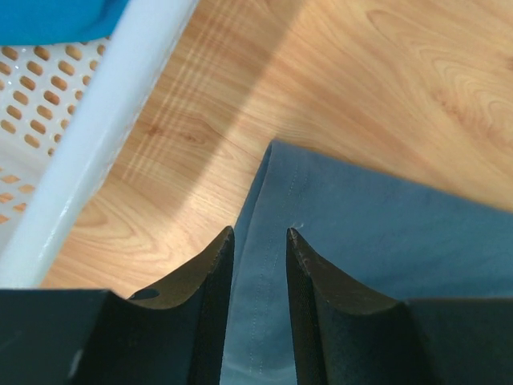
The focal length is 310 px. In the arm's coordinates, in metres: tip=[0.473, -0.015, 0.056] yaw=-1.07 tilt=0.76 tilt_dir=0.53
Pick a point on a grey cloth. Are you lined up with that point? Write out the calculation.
Grey cloth: at (410, 240)
Where the gripper would land if it went straight down: (261, 222)
Gap right in the picture ≈ 0.089 m
Gap up in the picture ≈ -0.009 m
Picture right, in the arm's axes = (cos(yaw), sin(yaw)) = (cos(-1.07), sin(-1.07)) = (0.480, -0.877)
Picture up, in the arm's axes = (-sin(yaw), cos(yaw)) = (0.877, 0.480)
Move = gap right × picture right + gap up × picture up = 0.089 × (0.480, -0.877) + (-0.009) × (0.877, 0.480) = (0.035, -0.082) m
Target = tip + move = (0.473, -0.015) + (0.035, -0.082) = (0.508, -0.097) m
Length of the move = √(0.035² + (-0.082)²) = 0.089 m
Lined up (within 0.02 m)? 0.089 ≥ 0.02, so no
